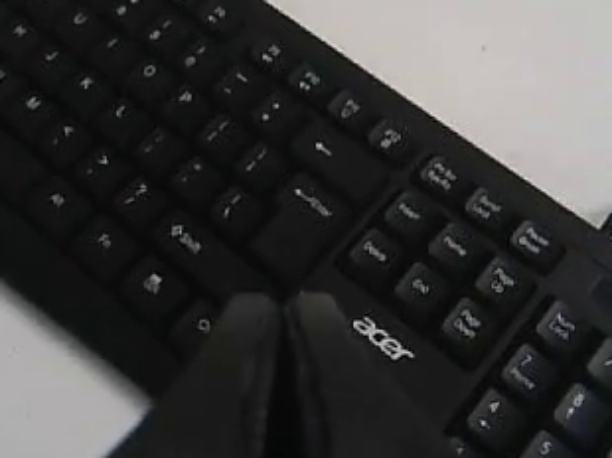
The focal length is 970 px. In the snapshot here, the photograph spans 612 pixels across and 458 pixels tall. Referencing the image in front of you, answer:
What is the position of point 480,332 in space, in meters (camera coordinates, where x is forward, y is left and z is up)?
(0.326, -0.057, -0.034)

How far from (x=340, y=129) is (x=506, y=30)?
3.83 inches

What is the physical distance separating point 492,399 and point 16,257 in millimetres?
166

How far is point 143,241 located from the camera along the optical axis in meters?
0.338

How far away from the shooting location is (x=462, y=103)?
39.0 cm

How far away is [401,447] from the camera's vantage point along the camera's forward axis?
82 millimetres

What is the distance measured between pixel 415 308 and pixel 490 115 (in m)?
0.099

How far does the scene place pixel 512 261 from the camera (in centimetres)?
33.8

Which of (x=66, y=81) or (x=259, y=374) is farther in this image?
(x=66, y=81)

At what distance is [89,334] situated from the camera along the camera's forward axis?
1.074ft

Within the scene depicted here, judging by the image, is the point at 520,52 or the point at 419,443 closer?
the point at 419,443

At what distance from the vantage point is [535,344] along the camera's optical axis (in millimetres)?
325

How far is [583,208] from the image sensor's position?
14.60 inches

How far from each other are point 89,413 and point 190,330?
44 millimetres

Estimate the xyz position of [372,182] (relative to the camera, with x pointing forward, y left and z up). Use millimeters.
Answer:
(349, -24, 17)

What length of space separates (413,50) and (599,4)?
3.29 inches

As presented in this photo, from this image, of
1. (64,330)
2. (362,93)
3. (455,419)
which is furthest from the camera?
(362,93)

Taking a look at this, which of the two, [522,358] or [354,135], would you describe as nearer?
[522,358]

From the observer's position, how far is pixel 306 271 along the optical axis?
1.099 ft

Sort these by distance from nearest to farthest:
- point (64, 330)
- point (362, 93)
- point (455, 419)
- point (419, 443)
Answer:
point (419, 443) < point (455, 419) < point (64, 330) < point (362, 93)

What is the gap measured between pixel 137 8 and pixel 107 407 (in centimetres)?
15.2

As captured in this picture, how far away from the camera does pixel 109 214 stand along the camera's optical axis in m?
0.341

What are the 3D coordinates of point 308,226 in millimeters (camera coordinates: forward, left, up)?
(342, -1, 1)
